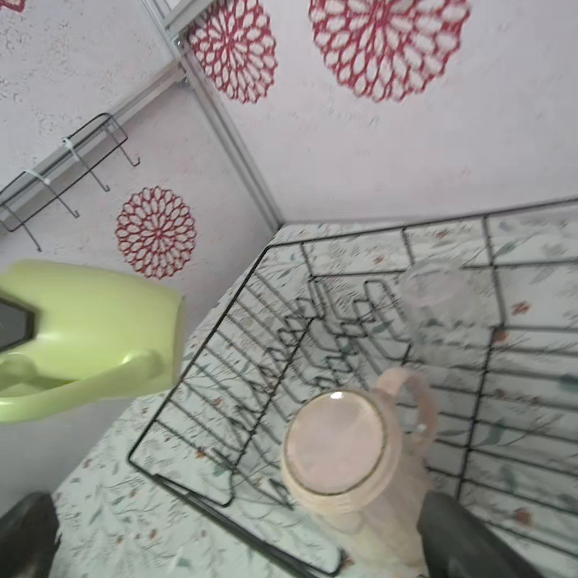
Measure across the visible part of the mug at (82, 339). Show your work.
Physical size ≈ 7.9 cm
Opposite edges: (73, 407), (93, 268)
Size in the image = √((93 - 73)² + (407 - 268)²) = 140 px
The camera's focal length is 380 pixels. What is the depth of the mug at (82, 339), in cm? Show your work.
Depth = focal length · physical size / size in the image = 380 · 7.9 / 140 = 21.4 cm
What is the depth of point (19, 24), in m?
0.592
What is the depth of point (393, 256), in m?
0.577
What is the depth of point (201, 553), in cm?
41.5
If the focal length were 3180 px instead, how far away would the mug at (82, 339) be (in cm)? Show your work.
Depth = focal length · physical size / size in the image = 3180 · 7.9 / 140 = 179.4 cm
